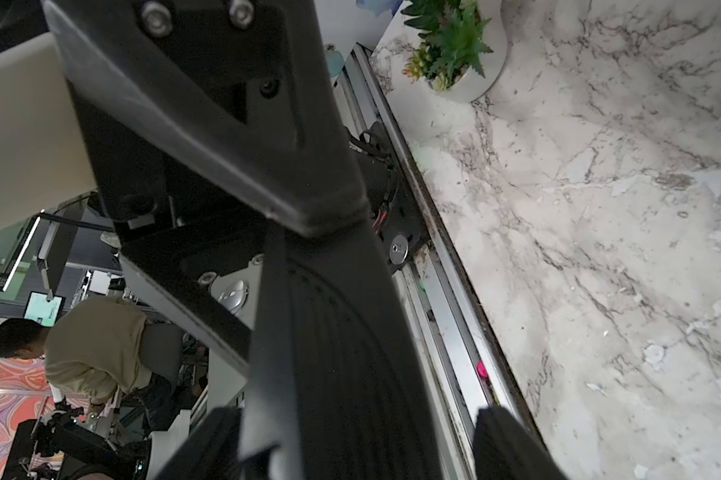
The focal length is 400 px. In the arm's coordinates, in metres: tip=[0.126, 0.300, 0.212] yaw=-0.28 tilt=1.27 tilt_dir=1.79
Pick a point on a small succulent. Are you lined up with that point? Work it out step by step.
Small succulent: pixel (441, 7)
Spot straight below the gripper: (710, 451)
Gap right in the image ≈ -0.060 m
Gap up in the image ≈ 0.331 m
Image right, in the arm's axes = (cos(yaw), sin(yaw)) = (cos(-0.28), sin(-0.28)) = (0.961, -0.276)
Image up, in the arm's axes = (-sin(yaw), cos(yaw)) = (0.276, 0.961)
Move = gap right * image right + gap up * image up = -0.060 * (0.961, -0.276) + 0.331 * (0.276, 0.961) = (0.034, 0.335) m
Goal = tip + move = (0.126, 0.300) + (0.034, 0.335) = (0.160, 0.635) m
Length of the move = sqrt(0.034^2 + 0.335^2) = 0.337 m
Lined up (within 0.02 m)? 0.337 >= 0.02, so no
